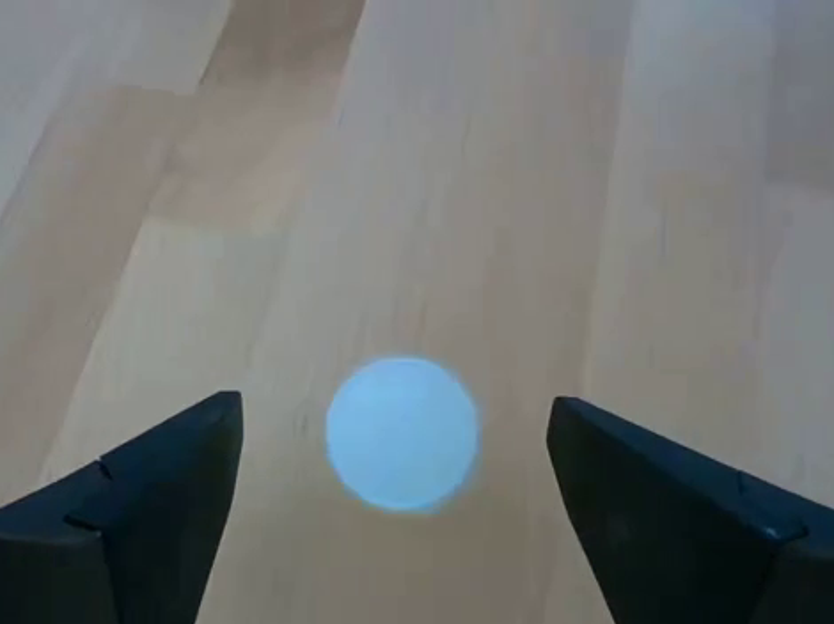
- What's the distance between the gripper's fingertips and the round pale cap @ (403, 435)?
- 1.3 centimetres
